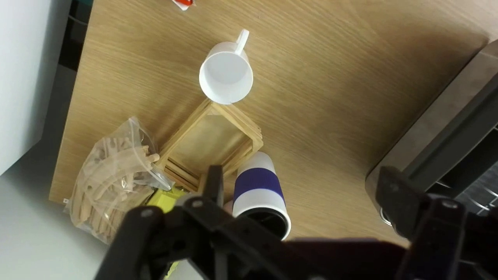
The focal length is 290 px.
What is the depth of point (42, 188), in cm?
67.3
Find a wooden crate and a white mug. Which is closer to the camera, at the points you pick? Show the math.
Wooden crate: pixel (216, 138), depth ≈ 51.5 cm
White mug: pixel (225, 73), depth ≈ 38.7 cm
Compare the depths: 38.7 < 51.5
Closer to the camera: white mug
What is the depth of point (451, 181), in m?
0.421
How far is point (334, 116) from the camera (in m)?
0.501
